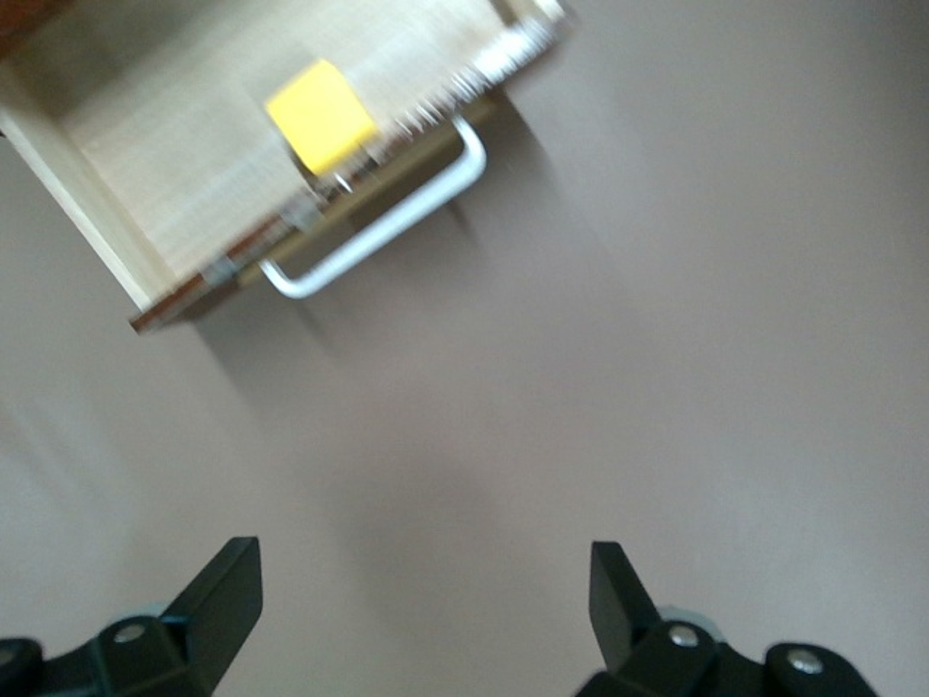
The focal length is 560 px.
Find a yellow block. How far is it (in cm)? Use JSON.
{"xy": [317, 109], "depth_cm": 33.7}
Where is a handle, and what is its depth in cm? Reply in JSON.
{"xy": [466, 170], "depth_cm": 35.9}
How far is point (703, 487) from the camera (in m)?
0.520
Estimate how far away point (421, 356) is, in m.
0.522
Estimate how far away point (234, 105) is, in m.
0.385
